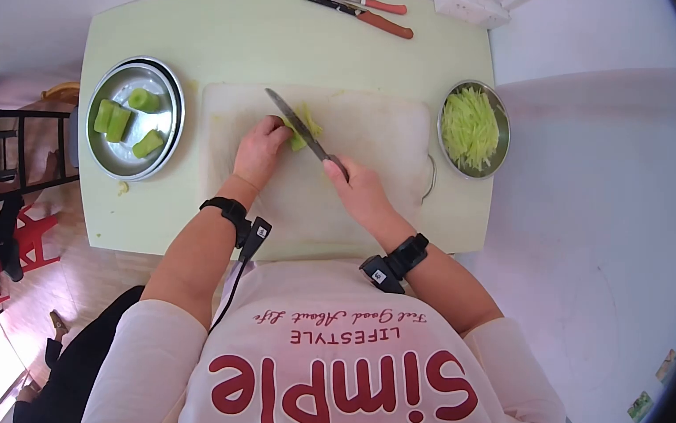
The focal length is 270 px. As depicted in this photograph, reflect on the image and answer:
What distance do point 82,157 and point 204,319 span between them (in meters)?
0.521

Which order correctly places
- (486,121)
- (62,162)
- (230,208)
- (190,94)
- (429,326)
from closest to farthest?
(429,326) < (230,208) < (190,94) < (486,121) < (62,162)

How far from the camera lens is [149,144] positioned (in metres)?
0.408

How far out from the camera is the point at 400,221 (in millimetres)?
375

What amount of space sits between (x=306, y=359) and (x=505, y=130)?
60.2 centimetres

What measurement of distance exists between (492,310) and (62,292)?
7.176 ft

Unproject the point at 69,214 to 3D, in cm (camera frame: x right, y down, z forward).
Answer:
(-146.9, 5.8, 94.3)

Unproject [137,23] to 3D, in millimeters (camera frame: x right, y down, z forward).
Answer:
(-411, -397, 347)

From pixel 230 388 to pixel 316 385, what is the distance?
0.067 meters

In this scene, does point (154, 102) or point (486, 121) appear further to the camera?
point (486, 121)

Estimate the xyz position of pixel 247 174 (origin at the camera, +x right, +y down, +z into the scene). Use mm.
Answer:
(-142, -57, 408)

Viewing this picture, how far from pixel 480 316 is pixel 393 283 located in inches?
5.22

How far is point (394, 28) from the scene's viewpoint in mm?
448

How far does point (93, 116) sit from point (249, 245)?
43.9cm

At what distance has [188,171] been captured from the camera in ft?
1.481

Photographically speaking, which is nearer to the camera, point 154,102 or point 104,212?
point 154,102

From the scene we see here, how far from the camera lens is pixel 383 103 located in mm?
479

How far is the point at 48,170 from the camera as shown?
2.680 feet

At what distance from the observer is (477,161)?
0.535 m

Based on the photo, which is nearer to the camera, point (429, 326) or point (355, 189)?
point (429, 326)

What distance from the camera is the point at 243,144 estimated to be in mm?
399

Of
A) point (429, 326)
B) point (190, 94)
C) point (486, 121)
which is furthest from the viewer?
point (486, 121)

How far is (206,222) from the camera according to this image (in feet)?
1.079
